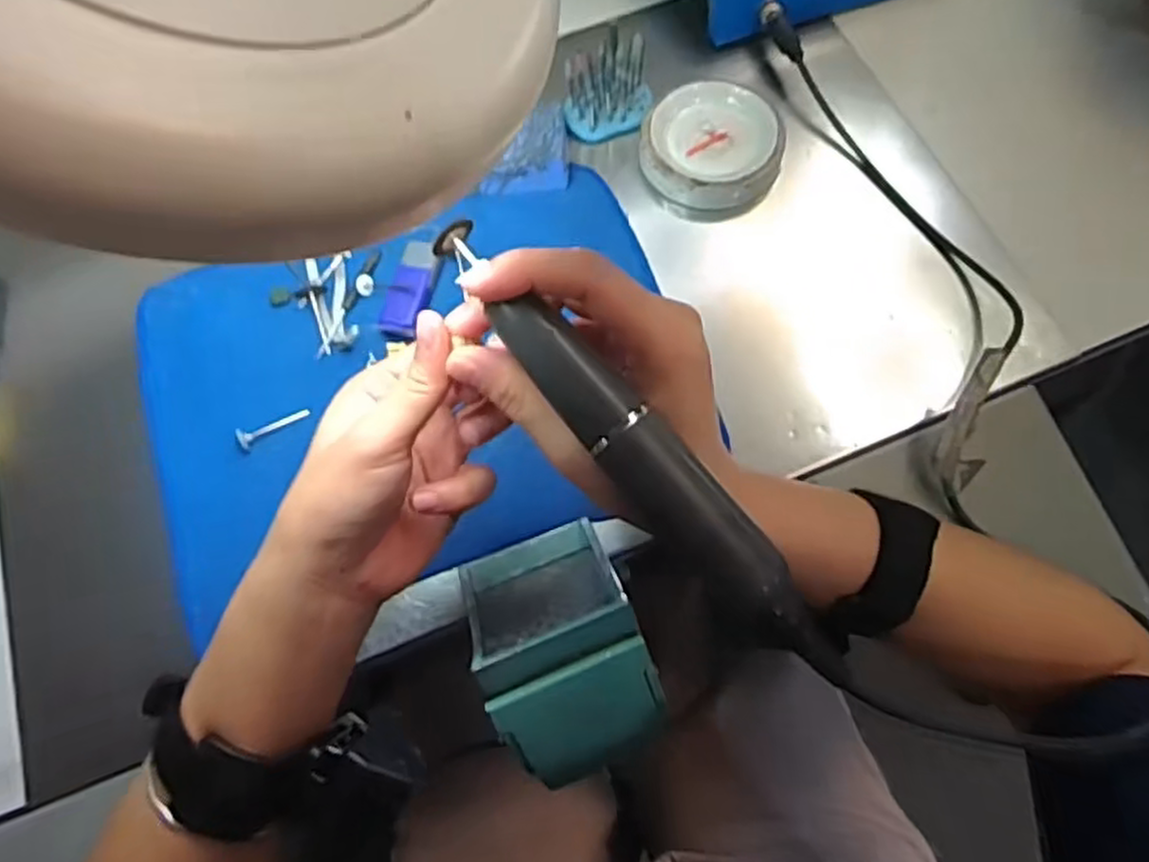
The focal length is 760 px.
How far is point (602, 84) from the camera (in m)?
0.483
